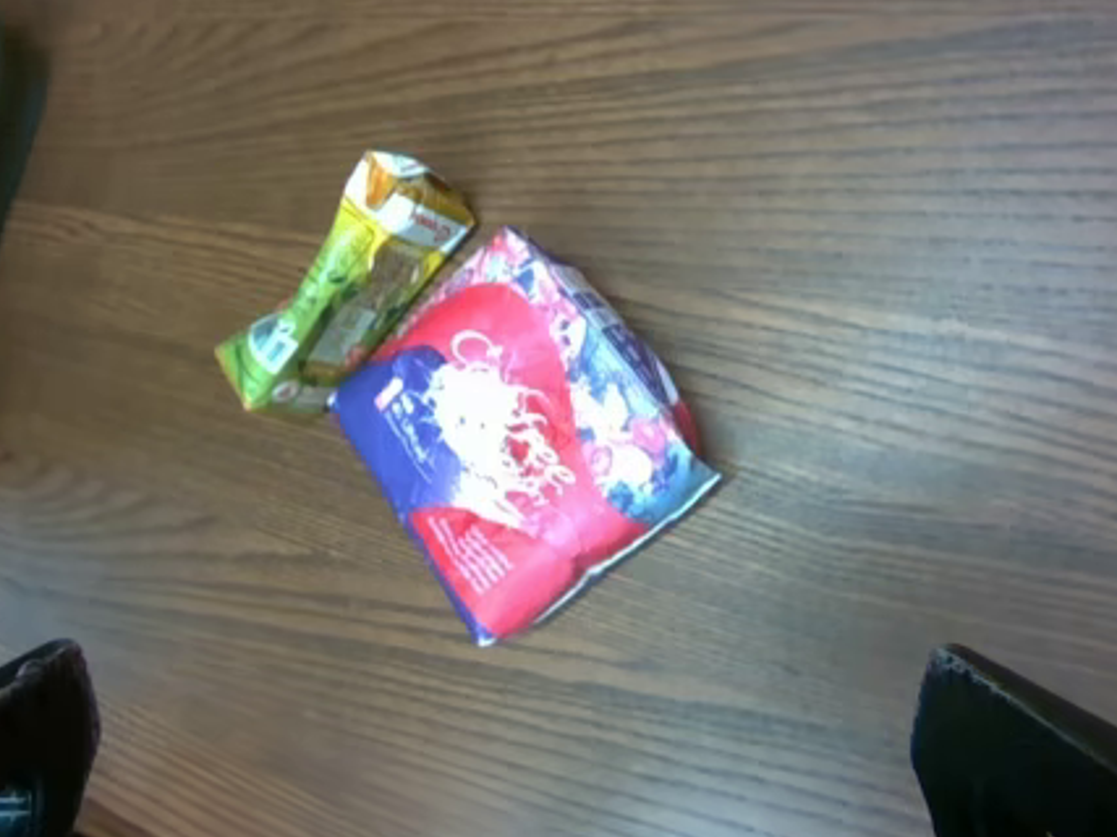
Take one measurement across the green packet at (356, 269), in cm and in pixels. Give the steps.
True span: about 14.0 cm
Endpoints: (247, 406), (433, 173)
Span in pixels = sqrt((433 - 247)^2 + (406 - 173)^2) = 298 px
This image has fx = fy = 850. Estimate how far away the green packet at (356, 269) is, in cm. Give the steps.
Depth = focal length * true span / span in pixels = 850 * 14.0 / 298 = 39.9 cm
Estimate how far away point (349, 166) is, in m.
0.457
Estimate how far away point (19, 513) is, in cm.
54.4
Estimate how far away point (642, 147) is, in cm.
38.8
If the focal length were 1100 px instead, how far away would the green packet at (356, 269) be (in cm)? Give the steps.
Depth = focal length * true span / span in pixels = 1100 * 14.0 / 298 = 51.7 cm
